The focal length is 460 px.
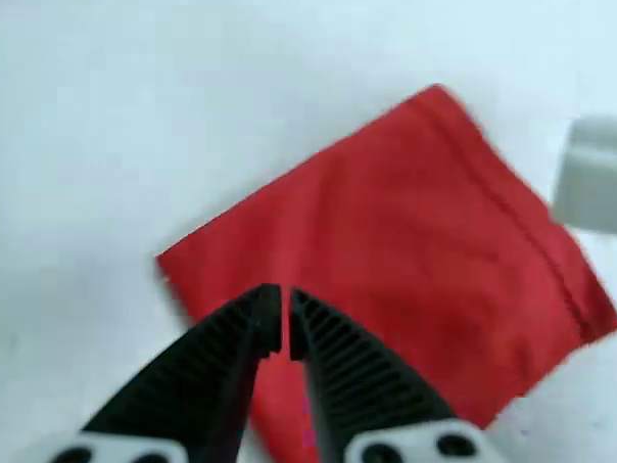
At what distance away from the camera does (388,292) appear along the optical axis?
0.776ft

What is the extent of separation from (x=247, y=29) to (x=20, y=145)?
14.1 centimetres

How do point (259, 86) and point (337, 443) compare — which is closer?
point (337, 443)

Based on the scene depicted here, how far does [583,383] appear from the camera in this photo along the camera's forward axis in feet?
0.769

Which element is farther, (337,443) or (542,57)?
(542,57)

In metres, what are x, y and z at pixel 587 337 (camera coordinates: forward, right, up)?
(0.235, 0.140, -0.053)

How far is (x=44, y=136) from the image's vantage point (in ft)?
0.824

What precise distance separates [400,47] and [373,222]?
0.104m

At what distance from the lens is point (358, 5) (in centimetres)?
26.9

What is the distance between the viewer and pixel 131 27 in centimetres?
26.4

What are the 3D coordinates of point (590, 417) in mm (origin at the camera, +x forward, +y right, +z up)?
(232, 141, -93)

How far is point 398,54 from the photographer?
0.264 m

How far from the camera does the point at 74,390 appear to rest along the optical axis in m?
0.230

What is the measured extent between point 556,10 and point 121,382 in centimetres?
31.5

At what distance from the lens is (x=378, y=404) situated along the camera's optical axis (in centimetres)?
8.8

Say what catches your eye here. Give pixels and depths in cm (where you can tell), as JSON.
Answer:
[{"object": "pale grey block", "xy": [592, 174]}, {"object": "white tabletop", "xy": [129, 101], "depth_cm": 25.6}, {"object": "red shirt", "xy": [416, 243], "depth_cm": 24.1}]

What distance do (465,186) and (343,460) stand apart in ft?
0.647
